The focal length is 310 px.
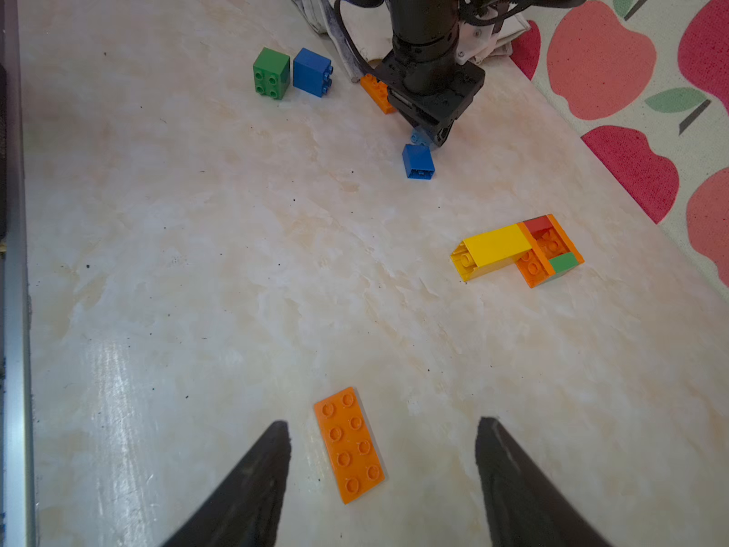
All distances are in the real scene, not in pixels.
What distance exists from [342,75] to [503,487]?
48.0 cm

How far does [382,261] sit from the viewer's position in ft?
1.028

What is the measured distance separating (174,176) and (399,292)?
244mm

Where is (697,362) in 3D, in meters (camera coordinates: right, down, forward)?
(0.397, 0.099, 0.345)

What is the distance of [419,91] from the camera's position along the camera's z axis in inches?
11.87

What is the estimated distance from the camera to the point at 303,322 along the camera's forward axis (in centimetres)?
27.0

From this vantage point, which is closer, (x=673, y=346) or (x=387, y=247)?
(x=387, y=247)

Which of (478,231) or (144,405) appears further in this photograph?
(478,231)

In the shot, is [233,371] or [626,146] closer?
[233,371]

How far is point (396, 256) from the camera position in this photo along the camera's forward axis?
319mm

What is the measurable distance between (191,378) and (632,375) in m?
0.425

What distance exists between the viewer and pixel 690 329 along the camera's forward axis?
0.366 meters

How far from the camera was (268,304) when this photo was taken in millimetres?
271

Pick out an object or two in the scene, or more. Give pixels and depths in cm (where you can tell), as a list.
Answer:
- orange brick (379,92)
- orange plate (349,445): 22.9 cm

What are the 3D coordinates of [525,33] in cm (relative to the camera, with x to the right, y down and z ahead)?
(31.2, -43.3, 56.2)

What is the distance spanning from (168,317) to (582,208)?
513 mm

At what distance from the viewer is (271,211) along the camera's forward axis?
31.1 centimetres

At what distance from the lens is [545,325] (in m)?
0.322
